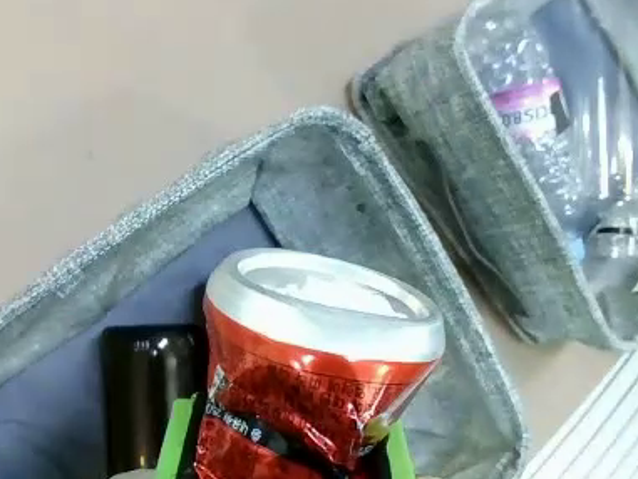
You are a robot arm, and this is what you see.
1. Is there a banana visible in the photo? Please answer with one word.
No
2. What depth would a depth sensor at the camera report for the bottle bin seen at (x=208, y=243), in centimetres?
32.2
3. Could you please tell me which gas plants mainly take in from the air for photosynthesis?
Plants mainly take in carbon dioxide for photosynthesis.
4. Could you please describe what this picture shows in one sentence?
A gripper with green fingers holds a crushed red and silver can over a grey fabric bin with a black cylindrical object in it, while another grey bin nearby holds clear plastic bottles.
